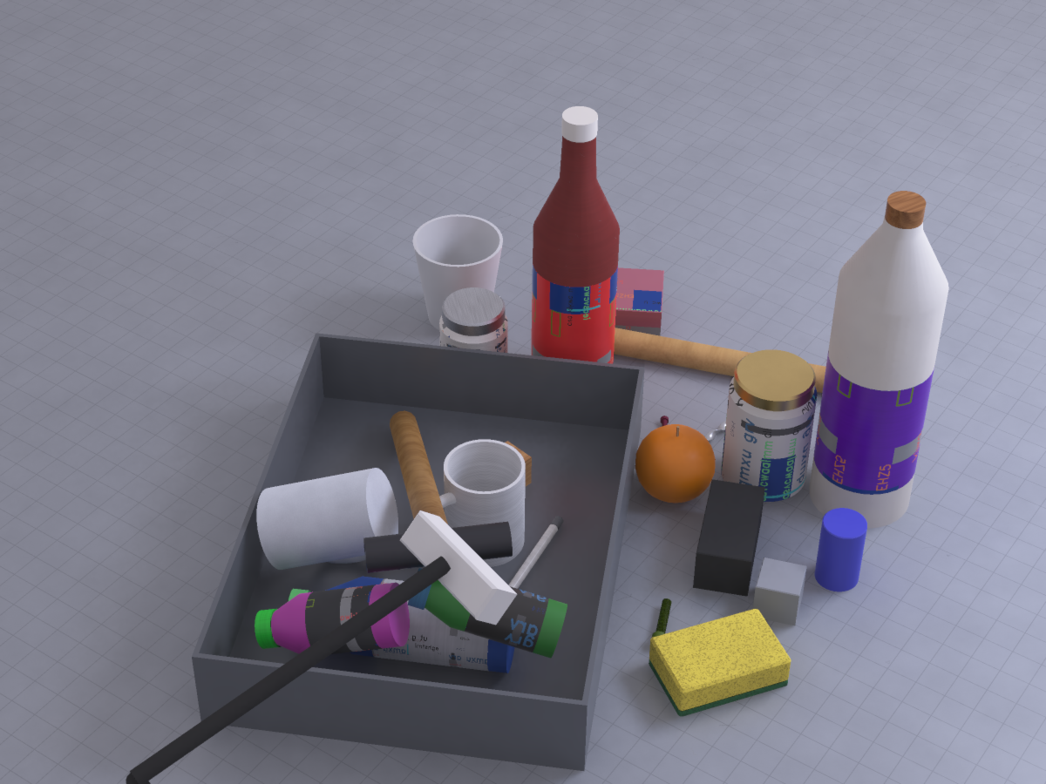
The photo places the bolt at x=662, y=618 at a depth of 1.59 m.
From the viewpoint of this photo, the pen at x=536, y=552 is 1.65 m away.
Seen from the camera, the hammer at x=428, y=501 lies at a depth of 1.54 m.
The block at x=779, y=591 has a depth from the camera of 1.58 m.
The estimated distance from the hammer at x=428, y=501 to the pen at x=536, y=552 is 0.15 m.
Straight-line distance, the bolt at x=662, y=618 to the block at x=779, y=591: 0.10 m.
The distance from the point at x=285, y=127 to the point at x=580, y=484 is 0.67 m.
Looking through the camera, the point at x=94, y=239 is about 2.01 m away.
